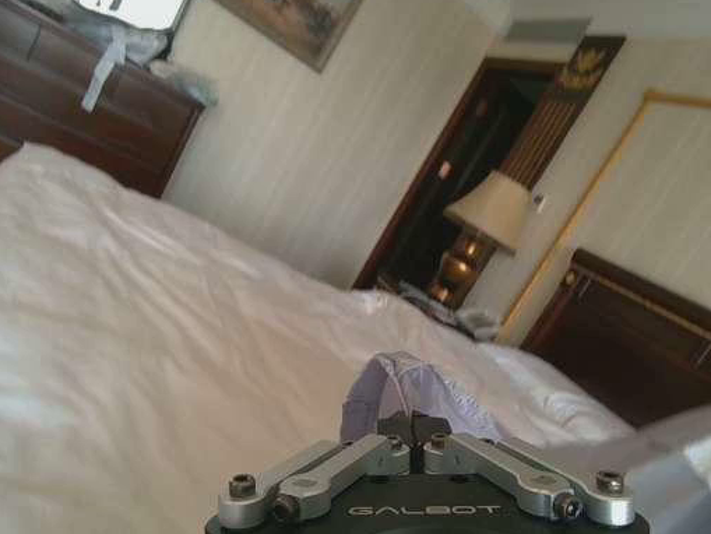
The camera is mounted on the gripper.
Measured point to point, the surface at 546,236 and the surface at 664,269 are 0.7 metres apart.
From the viewpoint of this photo, the surface at 42,341 is 0.7 metres away.
The segment joining the surface at 689,201 and the surface at 312,13 has a length of 2.4 metres.
A straight line from the surface at 42,341 to the surface at 429,263 would be 3.4 metres long.
From where the picture was taken, the surface at 689,201 is about 2.2 metres away.
The surface at 500,249 lies at roughly 2.9 metres from the camera.
From where the picture was taken, the surface at 312,13 is about 3.5 metres away.
